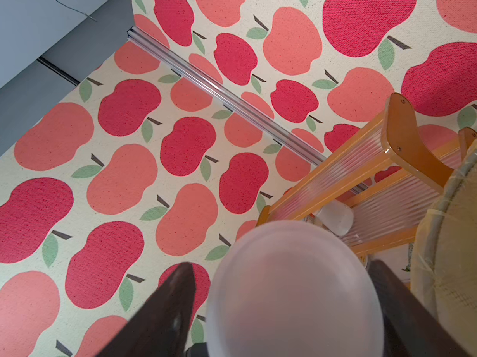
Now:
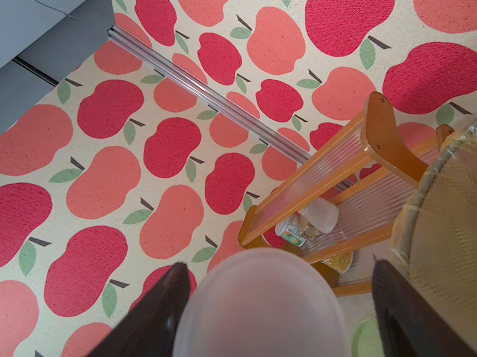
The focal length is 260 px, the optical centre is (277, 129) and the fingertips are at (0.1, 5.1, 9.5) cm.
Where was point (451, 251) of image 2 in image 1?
out of view
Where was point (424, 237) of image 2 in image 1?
[449, 243]
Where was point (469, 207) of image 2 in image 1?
out of view
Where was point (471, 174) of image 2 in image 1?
out of view
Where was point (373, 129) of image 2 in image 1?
[394, 130]
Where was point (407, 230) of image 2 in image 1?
[431, 236]
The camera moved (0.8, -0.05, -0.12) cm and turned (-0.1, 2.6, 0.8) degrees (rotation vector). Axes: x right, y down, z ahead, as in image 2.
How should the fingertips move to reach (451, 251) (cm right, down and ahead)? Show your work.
In image 1: out of view, so can't triangulate
Depth ≈ 22.6 cm
Right of the camera ≈ 15.1 cm
Down from the camera ≈ 9.9 cm
Offset = (right, down, depth) − fingertips = (15.1, 9.9, 22.6) − (0.1, 5.1, 9.5) = (15.0, 4.8, 13.1) cm
Would closing now pinch that exact spot? no
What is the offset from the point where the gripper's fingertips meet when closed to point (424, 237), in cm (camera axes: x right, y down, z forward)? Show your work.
In image 1: (449, 243)
Lens distortion: small
Without the rotation = (449, 243) rotated by (0.1, -2.6, -0.8) degrees = (434, 237)
Shift in x = 434 − 424 = 10 px
Pixels from centre = 434 − 277 = 157 px
Depth = (focal length × move right − pixels from centre × move ahead) / shift = (260 × 0.8 − 157 × (-0.12)) / 10 = (208 − (-18.84)) / 10 = 226.84 / 10 = 22.7 cm
Right of the camera ≈ 12.9 cm
Down from the camera ≈ 8.8 cm
Offset = (right, down, depth) − fingertips = (12.9, 8.8, 22.7) − (0.1, 5.1, 9.5) = (12.8, 3.7, 13.2) cm
Would closing now pinch that exact spot? no
